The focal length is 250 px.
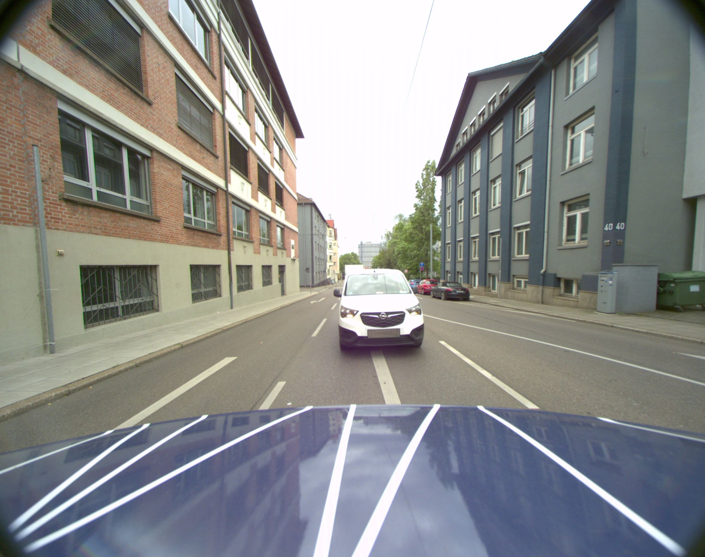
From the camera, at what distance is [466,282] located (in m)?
23.0

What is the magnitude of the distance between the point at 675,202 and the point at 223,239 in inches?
766

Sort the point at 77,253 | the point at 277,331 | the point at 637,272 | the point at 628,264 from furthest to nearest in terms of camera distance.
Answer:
the point at 628,264 → the point at 637,272 → the point at 277,331 → the point at 77,253

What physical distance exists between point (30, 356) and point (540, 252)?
19180 mm

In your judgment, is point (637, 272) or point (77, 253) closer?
point (77, 253)

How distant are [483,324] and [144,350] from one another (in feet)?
32.9

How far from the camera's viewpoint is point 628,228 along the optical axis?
9888 millimetres

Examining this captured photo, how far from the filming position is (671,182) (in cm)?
976

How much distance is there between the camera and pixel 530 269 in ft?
47.9

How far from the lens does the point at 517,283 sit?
642 inches

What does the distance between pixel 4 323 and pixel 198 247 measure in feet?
20.4

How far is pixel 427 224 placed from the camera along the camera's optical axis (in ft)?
132

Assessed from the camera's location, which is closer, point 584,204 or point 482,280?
point 584,204

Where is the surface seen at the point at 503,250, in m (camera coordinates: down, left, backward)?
(-2.09, -10.32, -17.06)

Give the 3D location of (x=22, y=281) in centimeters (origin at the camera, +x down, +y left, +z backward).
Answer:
(0, 647, -484)

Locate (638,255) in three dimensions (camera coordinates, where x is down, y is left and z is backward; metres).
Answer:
(-1.05, -11.45, -9.96)

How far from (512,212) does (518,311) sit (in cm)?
749

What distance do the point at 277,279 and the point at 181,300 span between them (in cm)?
1140

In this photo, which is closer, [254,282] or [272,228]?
[254,282]

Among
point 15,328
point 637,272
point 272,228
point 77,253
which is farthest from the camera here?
point 272,228

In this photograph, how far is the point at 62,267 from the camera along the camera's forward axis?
5483 mm

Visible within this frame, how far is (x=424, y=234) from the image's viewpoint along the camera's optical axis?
39506 millimetres

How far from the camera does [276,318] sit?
1139 centimetres
